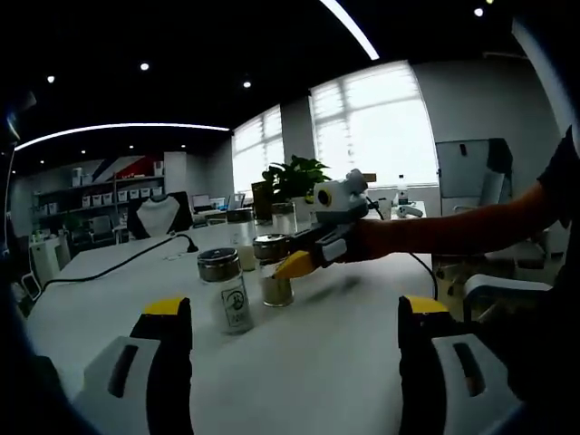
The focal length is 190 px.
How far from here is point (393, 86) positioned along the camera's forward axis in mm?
1813

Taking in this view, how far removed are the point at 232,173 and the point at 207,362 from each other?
4.479 metres

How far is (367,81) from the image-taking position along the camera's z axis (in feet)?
6.650

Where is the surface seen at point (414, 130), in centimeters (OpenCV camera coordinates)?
(142.2, -102.8, 180.0)

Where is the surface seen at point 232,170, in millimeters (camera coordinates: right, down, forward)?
(-1491, -1070, 4204)

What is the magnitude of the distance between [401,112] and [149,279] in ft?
8.715

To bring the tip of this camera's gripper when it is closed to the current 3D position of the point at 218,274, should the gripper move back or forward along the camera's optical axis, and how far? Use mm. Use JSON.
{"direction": "forward", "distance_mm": 35}

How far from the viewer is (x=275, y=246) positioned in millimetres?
217

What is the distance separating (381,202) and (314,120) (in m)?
2.355

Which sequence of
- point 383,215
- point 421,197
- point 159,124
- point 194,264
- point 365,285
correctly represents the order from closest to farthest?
point 365,285
point 194,264
point 383,215
point 421,197
point 159,124

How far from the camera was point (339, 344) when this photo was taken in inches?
5.65

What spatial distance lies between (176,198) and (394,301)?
4.159 ft

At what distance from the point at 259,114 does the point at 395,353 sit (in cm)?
411.5

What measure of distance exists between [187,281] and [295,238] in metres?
0.228

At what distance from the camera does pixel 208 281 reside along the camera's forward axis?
15.8 cm

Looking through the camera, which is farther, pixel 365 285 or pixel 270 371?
pixel 365 285

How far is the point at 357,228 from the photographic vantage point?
0.869 feet

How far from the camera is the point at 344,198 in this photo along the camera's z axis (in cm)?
25.8

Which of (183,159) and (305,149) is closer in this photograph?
(305,149)

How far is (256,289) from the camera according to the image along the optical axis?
0.276m

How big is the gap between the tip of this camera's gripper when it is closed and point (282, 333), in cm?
8.4

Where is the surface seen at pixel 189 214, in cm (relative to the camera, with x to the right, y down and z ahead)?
(-67.2, -1.4, 107.3)

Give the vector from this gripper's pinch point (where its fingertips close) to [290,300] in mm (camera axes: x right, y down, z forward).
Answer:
(-5, 57, 103)

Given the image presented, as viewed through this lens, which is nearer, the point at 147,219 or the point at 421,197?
the point at 147,219

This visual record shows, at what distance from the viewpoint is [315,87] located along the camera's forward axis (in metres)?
2.574

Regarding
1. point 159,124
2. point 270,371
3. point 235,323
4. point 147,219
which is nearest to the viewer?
point 270,371

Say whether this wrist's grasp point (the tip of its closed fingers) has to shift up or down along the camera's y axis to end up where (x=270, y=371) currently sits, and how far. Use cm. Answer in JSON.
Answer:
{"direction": "down", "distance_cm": 7.6}
